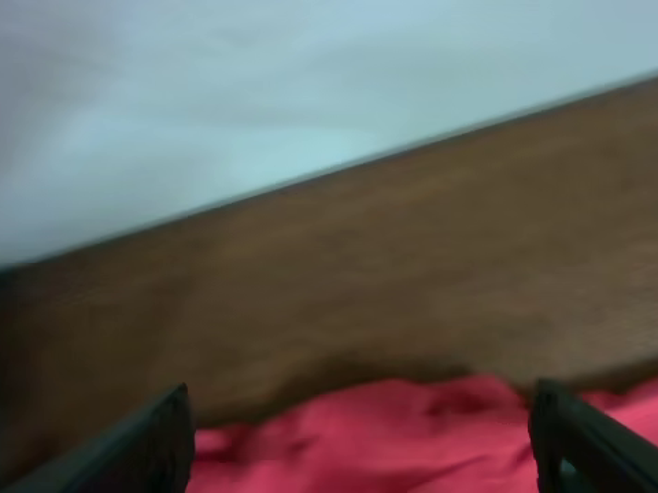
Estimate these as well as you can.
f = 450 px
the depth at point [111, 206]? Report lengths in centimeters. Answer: 21.7 centimeters
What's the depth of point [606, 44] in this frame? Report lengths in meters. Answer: 0.200 meters
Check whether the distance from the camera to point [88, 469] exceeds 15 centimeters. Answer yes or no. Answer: no
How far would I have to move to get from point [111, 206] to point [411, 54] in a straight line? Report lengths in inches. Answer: 6.0 inches
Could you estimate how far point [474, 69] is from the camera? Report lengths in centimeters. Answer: 19.3 centimeters
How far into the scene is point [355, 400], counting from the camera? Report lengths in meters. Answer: 0.208 meters
